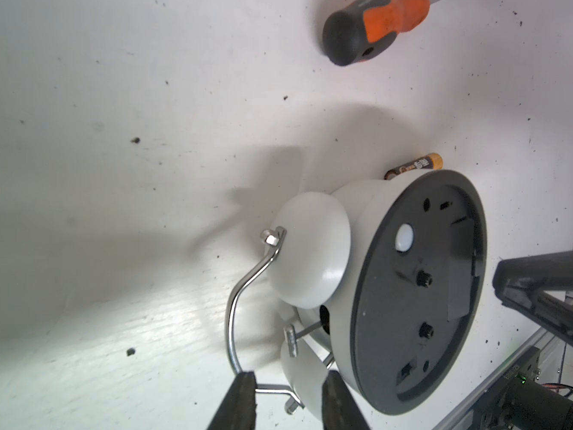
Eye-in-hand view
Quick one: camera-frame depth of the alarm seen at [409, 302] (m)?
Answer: approx. 0.137 m
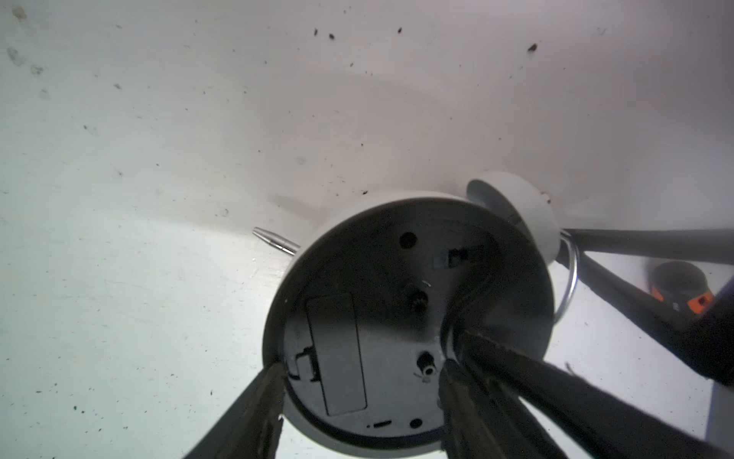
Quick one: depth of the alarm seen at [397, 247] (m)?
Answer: approx. 0.089 m
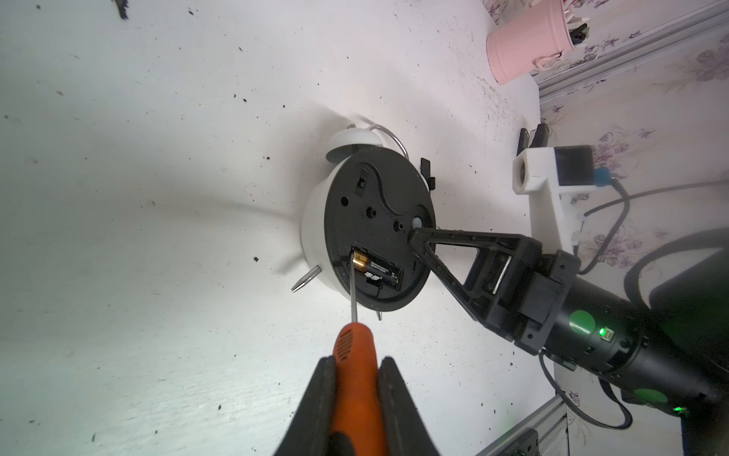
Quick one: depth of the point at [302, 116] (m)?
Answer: approx. 0.217 m
